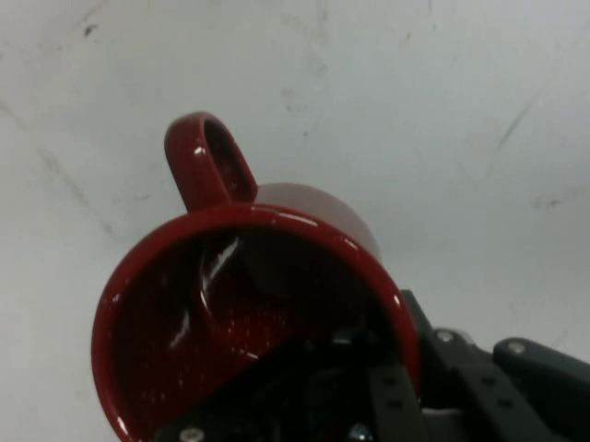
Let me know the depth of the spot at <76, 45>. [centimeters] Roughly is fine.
28
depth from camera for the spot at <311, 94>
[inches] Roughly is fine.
10
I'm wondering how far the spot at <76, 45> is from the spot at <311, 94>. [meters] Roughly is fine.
0.12
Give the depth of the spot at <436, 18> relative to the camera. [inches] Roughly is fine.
10
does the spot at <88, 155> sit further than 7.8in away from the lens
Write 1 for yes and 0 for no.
1
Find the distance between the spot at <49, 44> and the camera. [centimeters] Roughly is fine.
29
